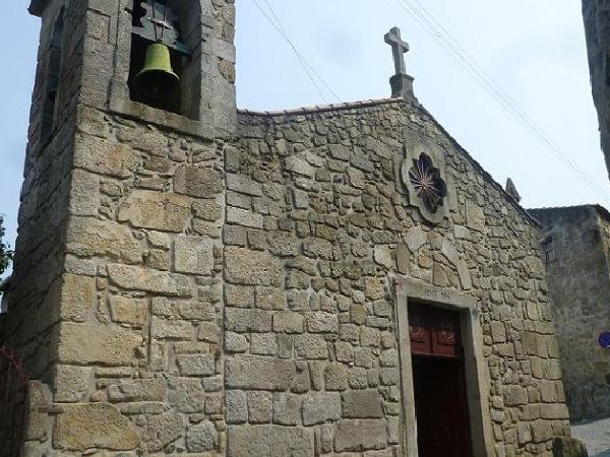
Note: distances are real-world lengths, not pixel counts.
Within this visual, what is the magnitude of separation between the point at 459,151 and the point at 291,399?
430cm

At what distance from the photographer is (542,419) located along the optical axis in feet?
25.6

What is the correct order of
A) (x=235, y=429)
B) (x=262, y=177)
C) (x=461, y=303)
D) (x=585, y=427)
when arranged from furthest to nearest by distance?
(x=585, y=427) → (x=461, y=303) → (x=262, y=177) → (x=235, y=429)

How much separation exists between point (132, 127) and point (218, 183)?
89cm

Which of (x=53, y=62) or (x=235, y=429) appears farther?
(x=53, y=62)

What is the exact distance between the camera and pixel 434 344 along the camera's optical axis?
7.15 metres

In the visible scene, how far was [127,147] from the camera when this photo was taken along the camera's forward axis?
17.2 ft

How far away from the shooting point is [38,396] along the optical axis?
4214 millimetres

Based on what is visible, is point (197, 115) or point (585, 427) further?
point (585, 427)

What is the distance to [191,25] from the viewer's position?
20.5 feet

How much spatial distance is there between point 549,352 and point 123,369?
5.75 meters

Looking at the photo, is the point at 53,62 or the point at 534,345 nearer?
the point at 53,62

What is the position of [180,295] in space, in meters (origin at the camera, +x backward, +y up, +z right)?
(-5.11, -0.54, -1.00)

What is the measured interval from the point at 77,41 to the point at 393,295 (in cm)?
392

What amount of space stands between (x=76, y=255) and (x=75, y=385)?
3.11 feet

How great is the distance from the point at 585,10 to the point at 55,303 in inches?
152

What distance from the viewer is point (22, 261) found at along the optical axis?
19.0 feet

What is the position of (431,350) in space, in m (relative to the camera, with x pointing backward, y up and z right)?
(-7.10, -1.34, 1.38)

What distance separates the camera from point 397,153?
7.48 meters

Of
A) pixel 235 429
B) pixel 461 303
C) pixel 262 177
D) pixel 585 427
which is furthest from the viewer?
pixel 585 427

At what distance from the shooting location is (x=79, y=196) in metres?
4.84

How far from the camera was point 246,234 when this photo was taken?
225 inches

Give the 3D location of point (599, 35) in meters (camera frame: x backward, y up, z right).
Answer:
(-2.23, 0.66, 1.00)
